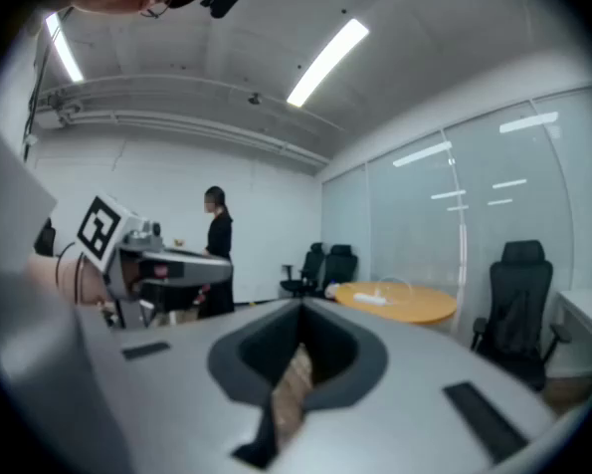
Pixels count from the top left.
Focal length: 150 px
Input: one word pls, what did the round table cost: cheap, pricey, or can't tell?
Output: Unknown
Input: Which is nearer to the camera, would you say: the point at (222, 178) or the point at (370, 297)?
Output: point at (370, 297)
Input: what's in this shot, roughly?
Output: A fisheye wrist-level view of an office with a person in black standing by a white wall, a gripper device with a black-and-white marker at left, a round wooden-topped table, black office chairs and glass panels on the right.
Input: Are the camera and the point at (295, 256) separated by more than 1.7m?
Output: Yes.
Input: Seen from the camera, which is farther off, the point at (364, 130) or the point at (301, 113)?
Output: point at (301, 113)
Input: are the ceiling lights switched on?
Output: Yes, they're lit.
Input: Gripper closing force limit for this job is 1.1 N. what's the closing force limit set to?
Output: The closing force limit is 1.1 N.
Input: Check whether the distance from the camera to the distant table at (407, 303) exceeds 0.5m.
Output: Yes.
